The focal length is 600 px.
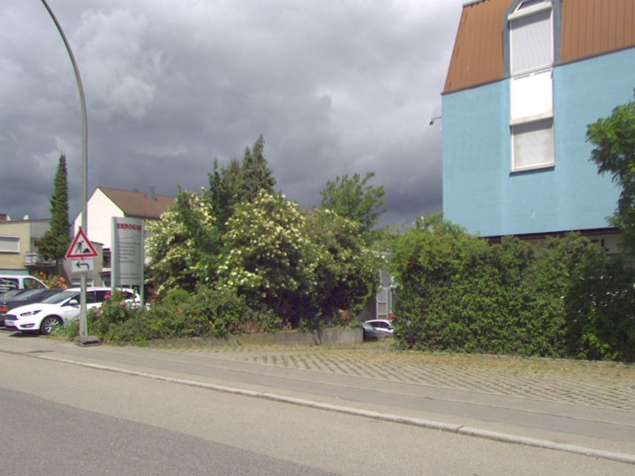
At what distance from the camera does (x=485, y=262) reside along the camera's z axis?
15683 mm

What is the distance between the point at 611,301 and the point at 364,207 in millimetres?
40281

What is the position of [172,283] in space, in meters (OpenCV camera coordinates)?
(-5.60, 1.70, 22.86)

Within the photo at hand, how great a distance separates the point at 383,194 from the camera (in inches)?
2217

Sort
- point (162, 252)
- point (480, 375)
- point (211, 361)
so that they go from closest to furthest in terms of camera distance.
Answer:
point (480, 375), point (211, 361), point (162, 252)

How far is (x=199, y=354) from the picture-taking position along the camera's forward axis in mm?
12692

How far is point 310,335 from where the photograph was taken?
2017cm

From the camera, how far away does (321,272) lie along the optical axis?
20.5m

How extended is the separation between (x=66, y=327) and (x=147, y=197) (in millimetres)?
55100

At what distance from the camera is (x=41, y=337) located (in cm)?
1733

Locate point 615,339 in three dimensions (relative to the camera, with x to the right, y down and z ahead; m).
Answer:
(6.75, 2.24, 13.45)

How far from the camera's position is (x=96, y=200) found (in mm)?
65759

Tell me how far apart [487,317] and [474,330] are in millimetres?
623

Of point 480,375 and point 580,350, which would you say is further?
point 580,350

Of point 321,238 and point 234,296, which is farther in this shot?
point 321,238

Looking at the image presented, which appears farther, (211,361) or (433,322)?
(433,322)

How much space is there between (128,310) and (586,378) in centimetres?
1119

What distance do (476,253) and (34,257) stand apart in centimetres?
4347

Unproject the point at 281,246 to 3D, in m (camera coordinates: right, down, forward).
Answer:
(-1.14, 0.25, 19.02)

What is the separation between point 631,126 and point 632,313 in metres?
4.00

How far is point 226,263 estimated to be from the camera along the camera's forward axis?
1898 cm

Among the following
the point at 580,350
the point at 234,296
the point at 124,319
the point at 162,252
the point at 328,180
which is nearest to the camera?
the point at 580,350

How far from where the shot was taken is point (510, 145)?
18806 millimetres
